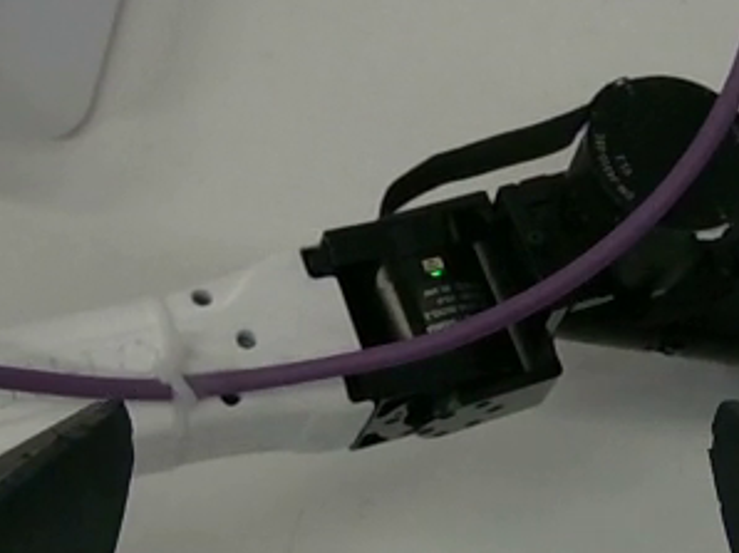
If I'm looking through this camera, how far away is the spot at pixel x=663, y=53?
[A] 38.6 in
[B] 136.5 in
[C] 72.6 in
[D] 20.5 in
D
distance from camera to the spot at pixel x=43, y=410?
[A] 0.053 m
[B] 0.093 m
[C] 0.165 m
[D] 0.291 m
D
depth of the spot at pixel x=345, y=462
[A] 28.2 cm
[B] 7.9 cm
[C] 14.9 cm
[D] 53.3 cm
D
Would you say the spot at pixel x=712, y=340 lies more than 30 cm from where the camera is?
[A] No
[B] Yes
B
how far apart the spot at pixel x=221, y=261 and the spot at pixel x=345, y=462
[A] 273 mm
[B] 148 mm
B
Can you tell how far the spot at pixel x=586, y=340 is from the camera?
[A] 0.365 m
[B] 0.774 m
A
